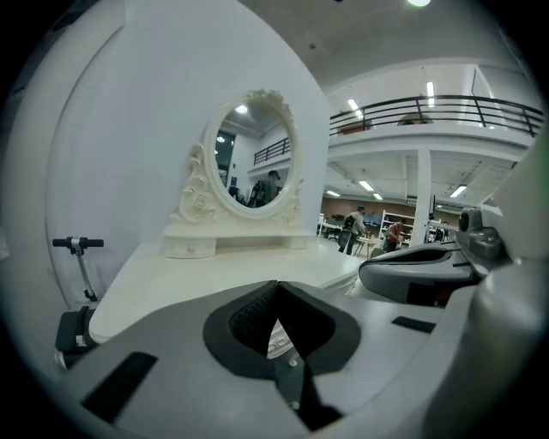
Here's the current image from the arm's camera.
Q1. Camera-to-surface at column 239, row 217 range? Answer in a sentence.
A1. The surface at column 239, row 217 has a depth from the camera of 58.9 cm.

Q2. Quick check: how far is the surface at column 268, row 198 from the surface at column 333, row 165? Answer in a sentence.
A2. The real-world distance between the surface at column 268, row 198 and the surface at column 333, row 165 is approximately 340.5 cm.

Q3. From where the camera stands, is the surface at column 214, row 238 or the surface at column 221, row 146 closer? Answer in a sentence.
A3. Of the surface at column 214, row 238 and the surface at column 221, row 146, the one in front from the camera's view is the surface at column 214, row 238.

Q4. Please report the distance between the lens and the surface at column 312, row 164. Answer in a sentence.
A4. The photo places the surface at column 312, row 164 at a depth of 87.1 cm.

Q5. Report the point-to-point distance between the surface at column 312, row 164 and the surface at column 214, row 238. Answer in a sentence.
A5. The direct distance between the surface at column 312, row 164 and the surface at column 214, row 238 works out to 79.3 cm.

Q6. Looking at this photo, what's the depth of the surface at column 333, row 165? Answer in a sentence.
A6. The distance from the camera to the surface at column 333, row 165 is 335.2 cm.

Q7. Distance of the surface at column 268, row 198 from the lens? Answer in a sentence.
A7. The camera is separated from the surface at column 268, row 198 by 69.6 cm.

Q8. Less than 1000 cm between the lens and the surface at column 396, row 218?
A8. yes

